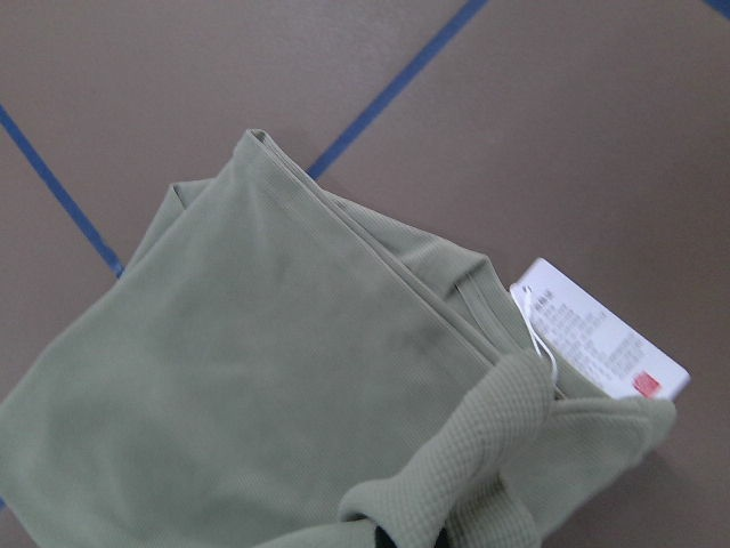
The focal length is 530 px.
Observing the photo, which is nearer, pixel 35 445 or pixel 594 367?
pixel 594 367

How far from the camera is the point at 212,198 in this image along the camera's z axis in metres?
0.375

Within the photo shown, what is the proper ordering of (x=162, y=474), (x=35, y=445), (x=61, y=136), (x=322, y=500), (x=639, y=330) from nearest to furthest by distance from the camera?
(x=639, y=330) < (x=322, y=500) < (x=162, y=474) < (x=35, y=445) < (x=61, y=136)

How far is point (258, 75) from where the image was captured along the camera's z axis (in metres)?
0.378

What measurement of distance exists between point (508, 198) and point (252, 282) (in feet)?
0.575

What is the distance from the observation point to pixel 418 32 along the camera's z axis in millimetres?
348

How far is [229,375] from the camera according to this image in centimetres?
35.2

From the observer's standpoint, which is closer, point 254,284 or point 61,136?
point 254,284

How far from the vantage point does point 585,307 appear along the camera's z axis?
0.993 ft

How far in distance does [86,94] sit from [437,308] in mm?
329

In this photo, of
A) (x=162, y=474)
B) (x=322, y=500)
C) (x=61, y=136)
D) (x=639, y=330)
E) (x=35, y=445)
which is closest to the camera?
(x=639, y=330)

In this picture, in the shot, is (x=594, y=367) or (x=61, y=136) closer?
(x=594, y=367)

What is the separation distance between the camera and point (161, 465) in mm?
355

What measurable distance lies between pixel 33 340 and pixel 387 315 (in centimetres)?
28.2

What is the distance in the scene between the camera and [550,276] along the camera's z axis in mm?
310

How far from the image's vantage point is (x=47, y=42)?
1.432 ft

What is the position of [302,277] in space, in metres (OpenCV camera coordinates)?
(-0.042, 0.004, 0.346)

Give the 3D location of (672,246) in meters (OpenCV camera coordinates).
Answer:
(0.171, -0.015, 0.295)

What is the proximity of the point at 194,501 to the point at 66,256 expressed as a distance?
0.689 ft

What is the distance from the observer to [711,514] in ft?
0.905

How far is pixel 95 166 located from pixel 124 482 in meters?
0.236

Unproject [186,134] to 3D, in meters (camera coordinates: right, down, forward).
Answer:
(-0.133, -0.102, 0.389)

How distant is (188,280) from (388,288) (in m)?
0.146
